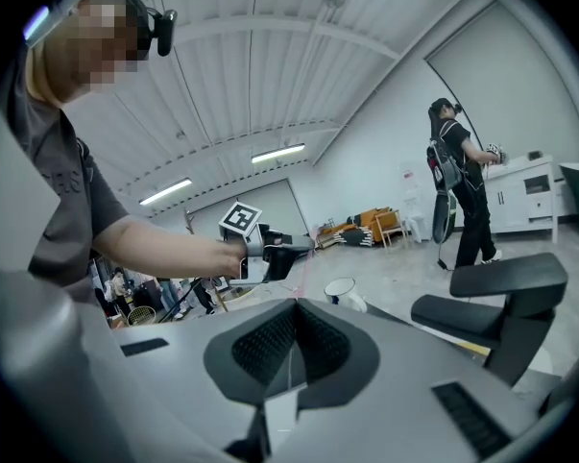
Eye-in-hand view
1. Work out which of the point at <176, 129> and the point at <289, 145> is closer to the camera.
the point at <176, 129>
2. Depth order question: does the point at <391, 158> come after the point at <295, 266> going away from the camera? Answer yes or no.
no
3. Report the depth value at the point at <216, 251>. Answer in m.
roughly 0.25m
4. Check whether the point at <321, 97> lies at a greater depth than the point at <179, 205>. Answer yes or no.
no
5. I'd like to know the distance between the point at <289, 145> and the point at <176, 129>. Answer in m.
roughly 2.51m
